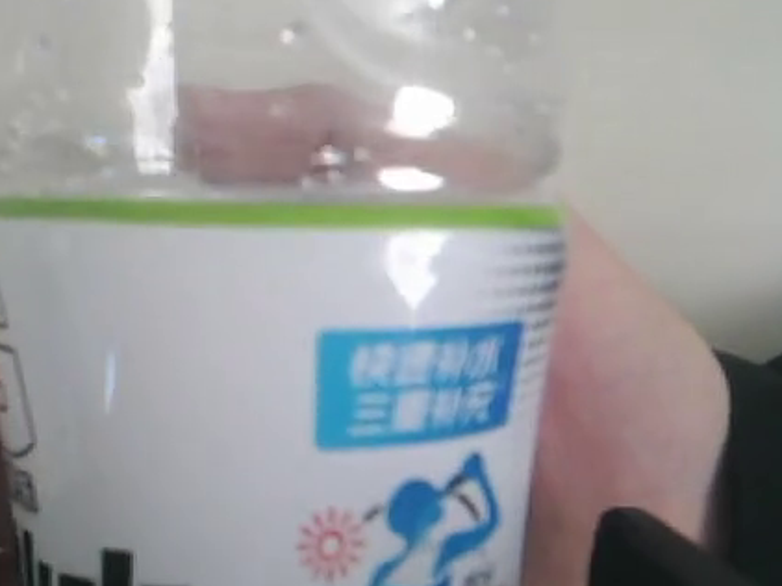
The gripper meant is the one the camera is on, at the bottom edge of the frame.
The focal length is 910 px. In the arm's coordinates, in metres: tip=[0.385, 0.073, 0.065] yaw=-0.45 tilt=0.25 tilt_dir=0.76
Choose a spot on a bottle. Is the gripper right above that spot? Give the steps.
Bottle: pixel (223, 327)
Where the gripper would land: (303, 576)
Gap right in the image ≈ -0.012 m
Gap up in the image ≈ 0.037 m
Image right, in the arm's axes = (cos(yaw), sin(yaw)) = (cos(-0.45), sin(-0.45)) = (0.900, -0.435)
Image up, in the arm's axes = (-sin(yaw), cos(yaw)) = (0.435, 0.900)
Move = gap right × image right + gap up × image up = -0.012 × (0.900, -0.435) + 0.037 × (0.435, 0.900) = (0.005, 0.039) m
Goal = tip + move = (0.385, 0.073) + (0.005, 0.039) = (0.390, 0.112) m
Distance to move = √(0.005² + 0.039²) = 0.039 m
Lined up (within 0.02 m)? 0.039 ≥ 0.02, so no
